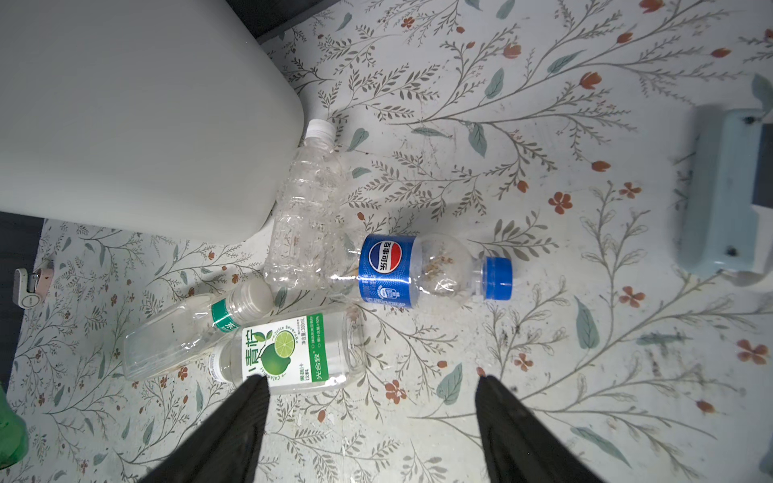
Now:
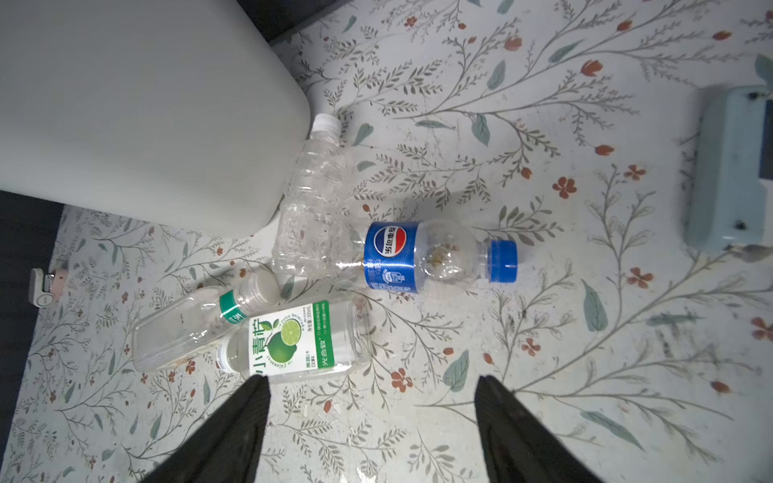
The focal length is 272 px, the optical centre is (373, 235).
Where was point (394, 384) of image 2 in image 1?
[388, 396]
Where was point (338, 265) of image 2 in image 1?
[332, 277]
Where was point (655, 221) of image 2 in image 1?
[648, 240]
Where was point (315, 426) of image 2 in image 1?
[309, 435]
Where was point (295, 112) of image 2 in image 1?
[288, 115]
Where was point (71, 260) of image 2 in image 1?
[56, 259]
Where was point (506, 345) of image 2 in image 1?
[499, 359]
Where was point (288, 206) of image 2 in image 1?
[281, 216]
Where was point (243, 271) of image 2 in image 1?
[235, 276]
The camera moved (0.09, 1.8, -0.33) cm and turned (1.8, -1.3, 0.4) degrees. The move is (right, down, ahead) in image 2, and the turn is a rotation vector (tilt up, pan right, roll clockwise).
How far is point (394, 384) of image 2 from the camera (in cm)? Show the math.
Match in image 1: (388, 396)
Lens distortion: small, but non-square pixels can throw off triangulation
Estimated depth: about 24.3 cm
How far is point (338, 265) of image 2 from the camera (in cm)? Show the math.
Match in image 1: (332, 277)
Lens distortion: small
Corrected for the turn = (332, 277) rotated by (-1.8, 1.3, -0.4) degrees = (338, 286)
Parallax in y = 286 - 265 = 21 px
Pixels from centre = 286 - 235 = 51 px
Depth = (focal length * move down - pixels from centre * move ahead) / parallax = (272 * 1.8 - 51 * (-0.33)) / 21 = (489.6 - (-16.83)) / 21 = 506.43 / 21 = 24.1 cm
